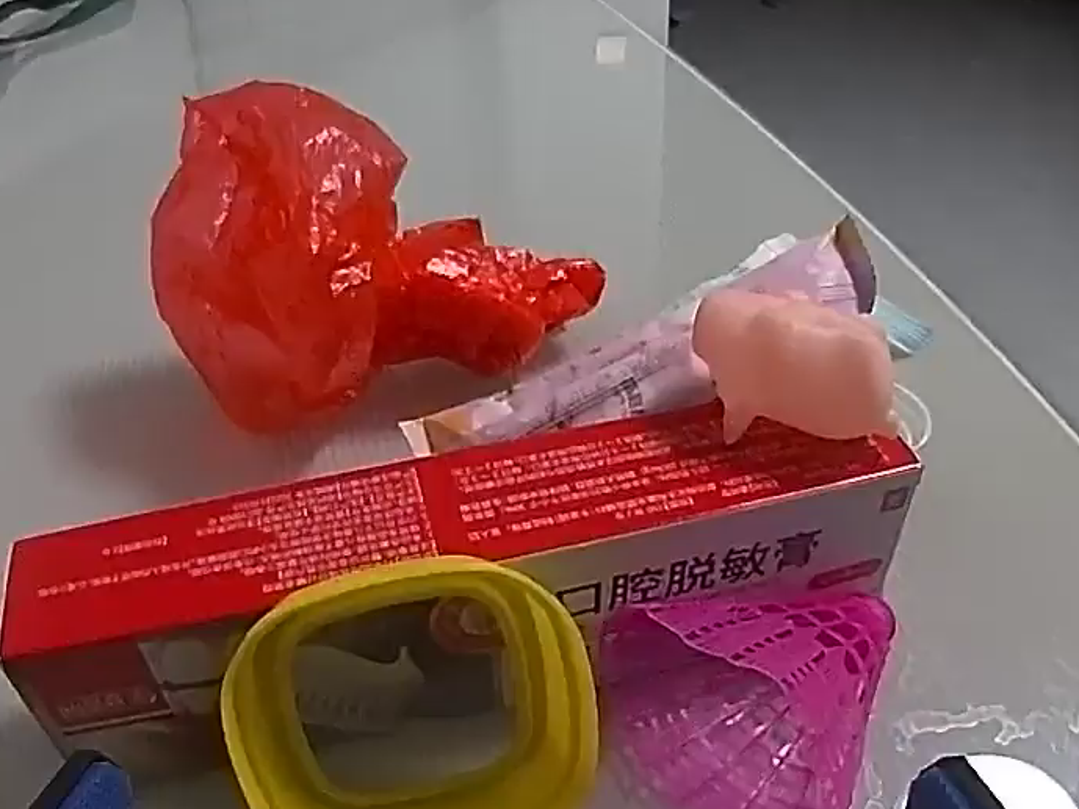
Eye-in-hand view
What displacement of the pink rubber toy at pixel column 785, row 359, in camera-frame left/right, up/down and forward/back, would make it coincide with the red toothpaste box at pixel column 124, row 620? (in centimetres)
Answer:
13.7 cm to the left, 5.5 cm down and 1.7 cm back
The red bag at pixel column 288, row 280 is the target. Which way does the red toothpaste box at pixel column 124, row 620 have to move in the image to reach it, right or left?
Answer:
right
Does the red toothpaste box at pixel column 124, row 620 need to move down or up in the image so that it reaches the red bag at pixel column 288, row 280?
Answer:
up
Is the measured width of the pink rubber toy above 6 cm?
Answer:
nope
